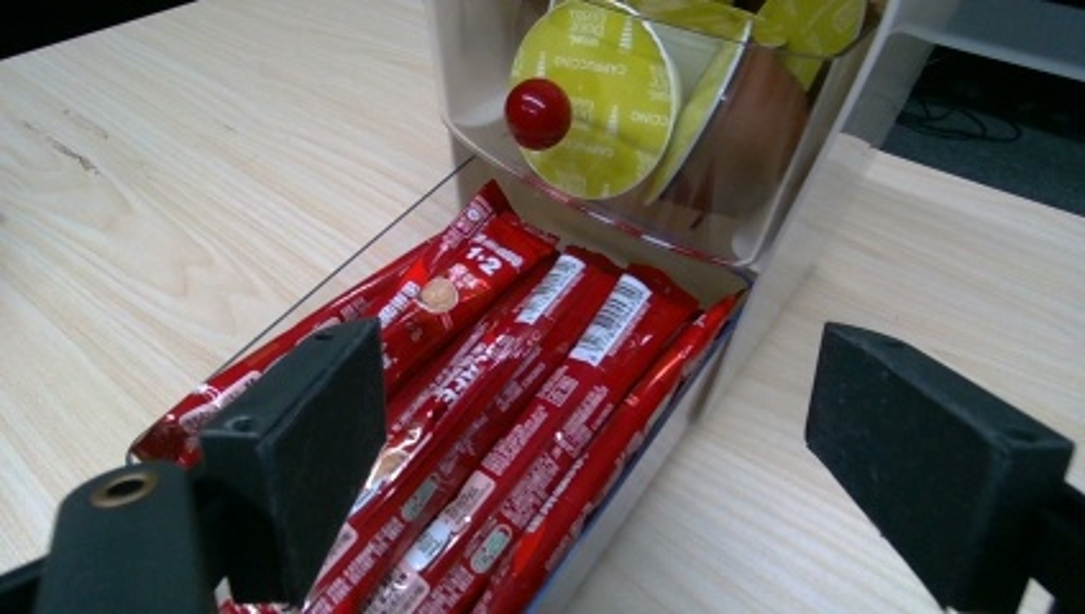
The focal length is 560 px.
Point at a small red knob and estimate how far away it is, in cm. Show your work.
Pixel: (538, 113)
Edges: (537, 78), (537, 149)
Span in the image = 149 - 78 = 71 px
Physical span ≈ 1.7 cm
Depth = focal length × physical span / span in the image = 560 × 1.7 / 71 = 13.4 cm
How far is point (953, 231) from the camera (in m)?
0.324
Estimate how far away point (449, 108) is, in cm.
19.3
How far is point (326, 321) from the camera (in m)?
0.184
